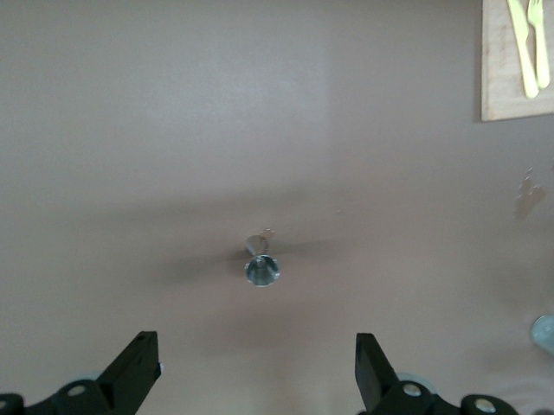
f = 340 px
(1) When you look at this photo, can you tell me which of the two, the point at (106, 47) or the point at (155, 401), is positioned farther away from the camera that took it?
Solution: The point at (155, 401)
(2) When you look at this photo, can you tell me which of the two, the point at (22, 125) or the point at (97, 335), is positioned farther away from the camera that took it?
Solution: The point at (97, 335)
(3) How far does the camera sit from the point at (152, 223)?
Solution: 553 millimetres
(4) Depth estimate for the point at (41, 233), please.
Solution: 530 millimetres
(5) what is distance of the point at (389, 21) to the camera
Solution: 536 millimetres
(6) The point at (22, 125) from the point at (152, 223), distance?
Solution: 233 millimetres
